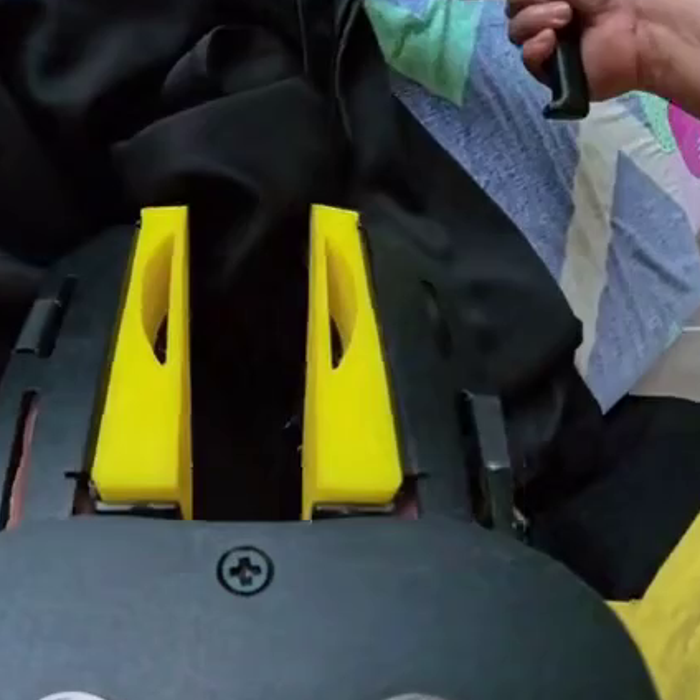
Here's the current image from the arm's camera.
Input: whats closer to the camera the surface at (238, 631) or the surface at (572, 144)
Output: the surface at (238, 631)
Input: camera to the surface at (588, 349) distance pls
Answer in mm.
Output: about 417 millimeters
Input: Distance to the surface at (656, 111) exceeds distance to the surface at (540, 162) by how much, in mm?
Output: about 148 millimeters
